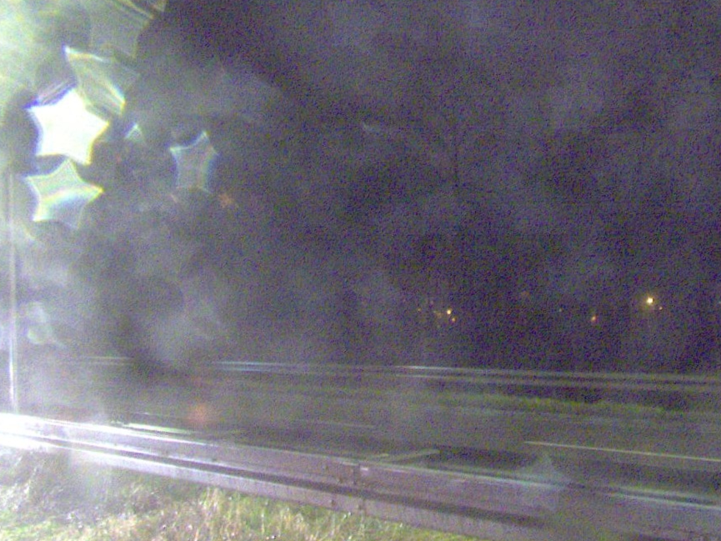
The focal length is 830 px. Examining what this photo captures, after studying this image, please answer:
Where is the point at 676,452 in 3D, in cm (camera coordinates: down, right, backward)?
(218, 391, -986)

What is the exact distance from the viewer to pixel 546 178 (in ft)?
118

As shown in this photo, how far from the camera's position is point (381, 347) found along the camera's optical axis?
29.1 metres

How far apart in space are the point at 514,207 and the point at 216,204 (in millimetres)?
20314

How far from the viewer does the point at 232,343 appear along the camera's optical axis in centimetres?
3221

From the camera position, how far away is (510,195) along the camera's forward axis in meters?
35.4

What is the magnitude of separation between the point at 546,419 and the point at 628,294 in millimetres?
17574

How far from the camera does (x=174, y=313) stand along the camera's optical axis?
38741mm

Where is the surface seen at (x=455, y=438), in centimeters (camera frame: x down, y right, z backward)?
(233, 136, -1170)

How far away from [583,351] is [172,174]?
39.6 metres

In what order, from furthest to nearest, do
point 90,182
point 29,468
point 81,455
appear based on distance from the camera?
point 90,182 > point 29,468 > point 81,455

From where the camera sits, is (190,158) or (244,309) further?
(190,158)

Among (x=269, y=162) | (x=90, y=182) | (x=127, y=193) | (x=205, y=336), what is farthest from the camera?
(x=90, y=182)

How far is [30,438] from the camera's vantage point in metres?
7.50

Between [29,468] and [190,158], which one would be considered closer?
[29,468]

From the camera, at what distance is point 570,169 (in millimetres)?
32508

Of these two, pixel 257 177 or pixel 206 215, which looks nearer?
pixel 257 177

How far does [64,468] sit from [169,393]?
1727 cm

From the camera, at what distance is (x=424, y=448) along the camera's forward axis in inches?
418

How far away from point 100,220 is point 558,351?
50.9 meters

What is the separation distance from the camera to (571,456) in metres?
9.48

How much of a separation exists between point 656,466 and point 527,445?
2.36m

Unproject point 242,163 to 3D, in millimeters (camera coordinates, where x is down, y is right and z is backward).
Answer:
(-6555, -7328, -54549)
